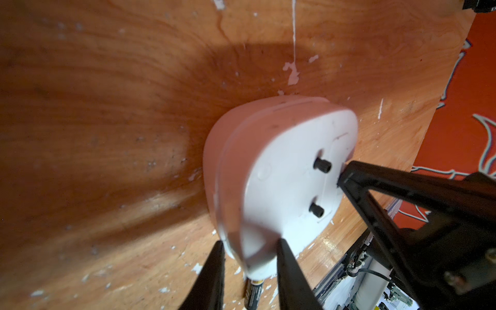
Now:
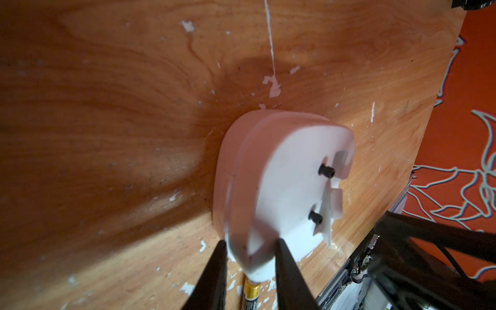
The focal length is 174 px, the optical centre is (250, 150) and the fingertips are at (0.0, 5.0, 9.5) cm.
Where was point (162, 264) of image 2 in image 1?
[177, 243]
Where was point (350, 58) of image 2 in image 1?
[365, 51]
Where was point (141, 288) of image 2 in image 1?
[157, 265]
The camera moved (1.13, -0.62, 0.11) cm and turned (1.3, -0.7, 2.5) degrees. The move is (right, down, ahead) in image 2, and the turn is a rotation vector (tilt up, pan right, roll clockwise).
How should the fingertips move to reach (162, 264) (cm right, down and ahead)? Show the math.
In image 1: (177, 243)
Lens distortion: small
Corrected for the turn = (177, 243) rotated by (-1.3, 0.7, -2.5) degrees = (183, 251)
Shift in x = 183 - 162 = 21 px
Pixels from centre = 183 - 250 = -67 px
Depth = (focal length * move right - pixels from centre * move ahead) / shift = (174 * 1.13 - (-67) * 0.11) / 21 = (196.62 - (-7.37)) / 21 = 203.99 / 21 = 9.7 cm
Right of the camera ~ -5.0 cm
Down from the camera ~ 6.0 cm
Offset = (right, down, depth) - fingertips = (-5.0, 6.0, 9.7) - (0.0, 5.0, 9.5) = (-5.0, 1.0, 0.2) cm
If I closed now, would that point be between the fingertips? maybe
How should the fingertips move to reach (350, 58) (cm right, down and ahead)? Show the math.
In image 1: (365, 51)
Lens distortion: small
Corrected for the turn = (365, 51) rotated by (-1.3, 0.7, -2.5) degrees = (362, 50)
Shift in x = 362 - 350 = 12 px
Pixels from centre = 362 - 250 = 112 px
Depth = (focal length * move right - pixels from centre * move ahead) / shift = (174 * 1.13 - 112 * 0.11) / 12 = (196.62 - 12.32) / 12 = 184.3 / 12 = 15.4 cm
Right of the camera ~ 8.8 cm
Down from the camera ~ -7.6 cm
Offset = (right, down, depth) - fingertips = (8.8, -7.6, 15.4) - (0.0, 5.0, 9.5) = (8.8, -12.6, 5.9) cm
If I closed now, would that point be between the fingertips? no
